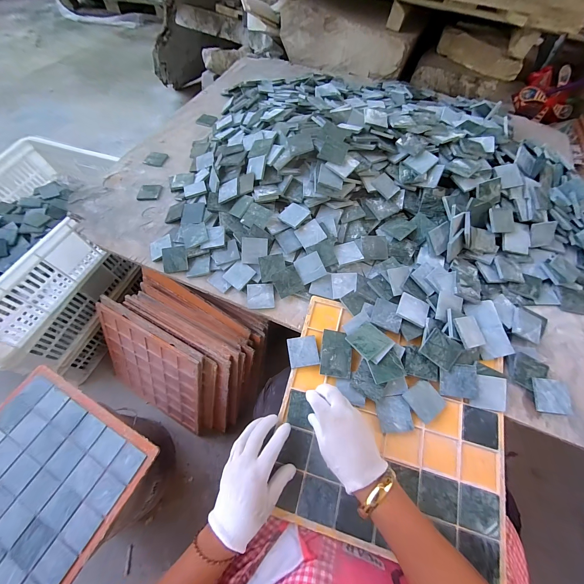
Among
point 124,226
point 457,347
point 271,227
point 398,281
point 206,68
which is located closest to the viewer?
point 457,347

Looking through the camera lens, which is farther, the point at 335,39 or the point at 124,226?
the point at 335,39

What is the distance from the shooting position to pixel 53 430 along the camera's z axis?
0.488 metres

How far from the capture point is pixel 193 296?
0.652 m

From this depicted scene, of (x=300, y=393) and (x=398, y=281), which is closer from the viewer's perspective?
(x=300, y=393)

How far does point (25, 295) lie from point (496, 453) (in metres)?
0.961

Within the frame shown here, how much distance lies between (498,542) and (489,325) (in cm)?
28.8

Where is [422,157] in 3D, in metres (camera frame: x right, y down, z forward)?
(0.260, -0.267, 0.519)

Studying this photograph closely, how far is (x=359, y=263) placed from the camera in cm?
51.6

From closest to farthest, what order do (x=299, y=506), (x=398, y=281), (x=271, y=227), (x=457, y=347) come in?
(x=299, y=506) → (x=457, y=347) → (x=398, y=281) → (x=271, y=227)

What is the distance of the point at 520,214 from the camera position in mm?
512

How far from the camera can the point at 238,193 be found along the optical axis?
54.7 centimetres

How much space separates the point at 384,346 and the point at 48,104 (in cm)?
220.2

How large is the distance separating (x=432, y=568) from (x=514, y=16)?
116.2 cm

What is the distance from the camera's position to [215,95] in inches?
33.75

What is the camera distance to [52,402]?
1.665ft

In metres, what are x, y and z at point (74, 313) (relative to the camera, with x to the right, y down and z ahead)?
(-0.619, 0.061, 0.743)

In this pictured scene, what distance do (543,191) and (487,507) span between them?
57.7 cm

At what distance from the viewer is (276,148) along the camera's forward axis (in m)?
0.543

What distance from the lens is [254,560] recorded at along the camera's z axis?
12.93 inches

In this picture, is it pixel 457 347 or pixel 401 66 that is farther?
pixel 401 66

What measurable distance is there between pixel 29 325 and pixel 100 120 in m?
1.434

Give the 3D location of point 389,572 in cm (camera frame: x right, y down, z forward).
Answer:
(12.2, 35.0, 32.6)
